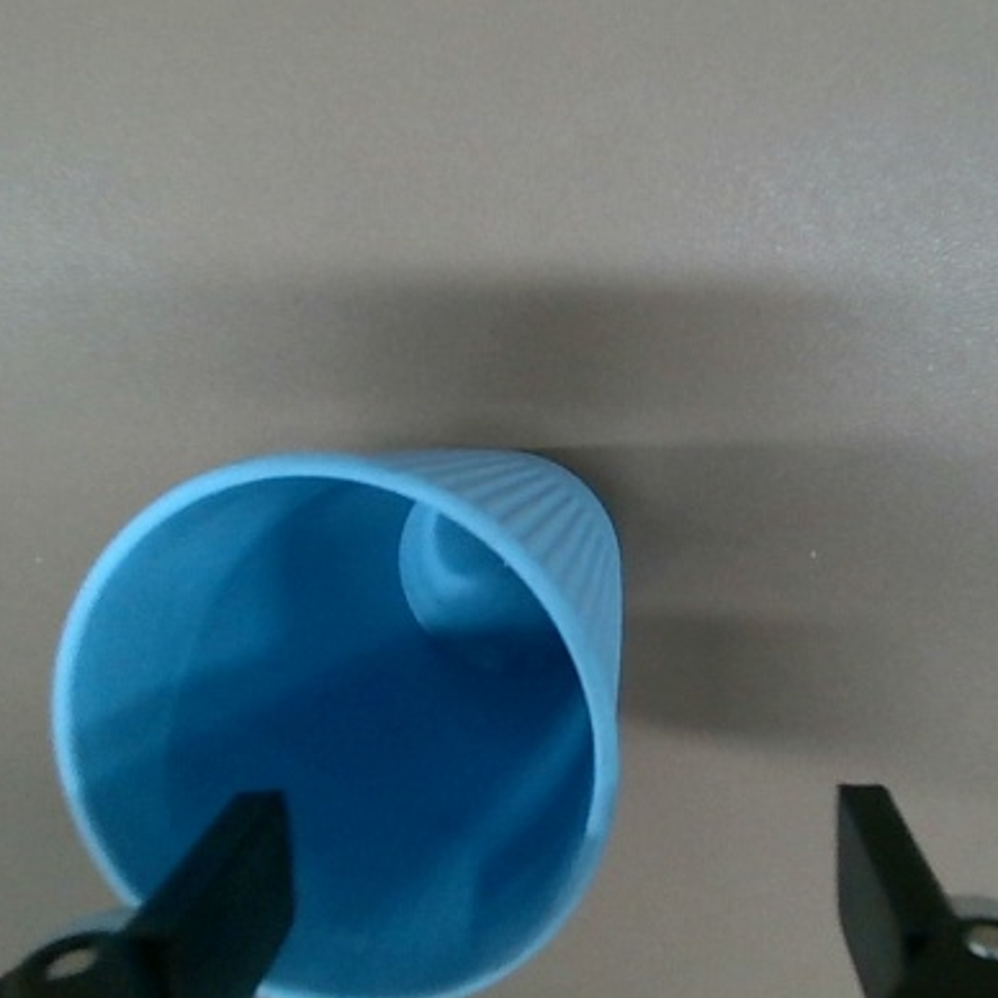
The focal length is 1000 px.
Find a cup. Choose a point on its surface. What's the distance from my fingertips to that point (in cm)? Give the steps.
Where the fingertips would meet: pixel (563, 811), depth ≈ 16.4 cm
Cup: pixel (379, 639), depth ≈ 23.4 cm
Forward = object depth − fingertip depth = 23.4 − 16.4 = 7.0 cm
Right of the fingertips ≈ -4.8 cm
Down from the fingertips ≈ -1.5 cm
Straight-line distance = √(forward² + right² + down²) = √(7.0² + (-4.8)² + (-1.5)²) = 8.6 cm
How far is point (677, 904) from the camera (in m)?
0.252
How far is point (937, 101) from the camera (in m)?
0.220
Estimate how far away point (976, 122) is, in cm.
22.0
